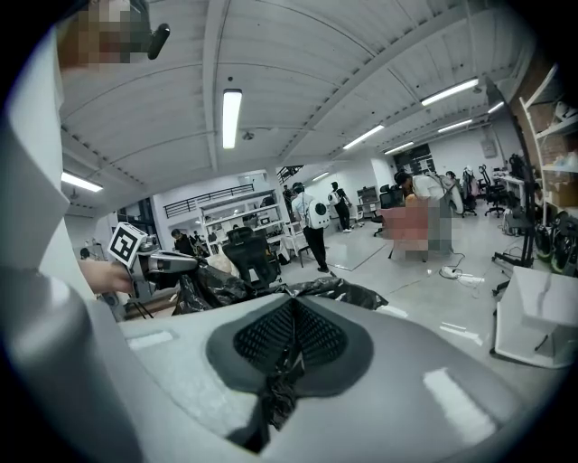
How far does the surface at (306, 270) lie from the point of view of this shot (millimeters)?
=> 2581
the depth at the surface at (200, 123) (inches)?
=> 63.3
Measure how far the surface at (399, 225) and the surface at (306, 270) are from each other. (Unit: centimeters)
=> 178.1
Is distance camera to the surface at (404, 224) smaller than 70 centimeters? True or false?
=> false
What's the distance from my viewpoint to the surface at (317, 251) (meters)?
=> 2.371
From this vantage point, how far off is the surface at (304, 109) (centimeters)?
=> 207.1
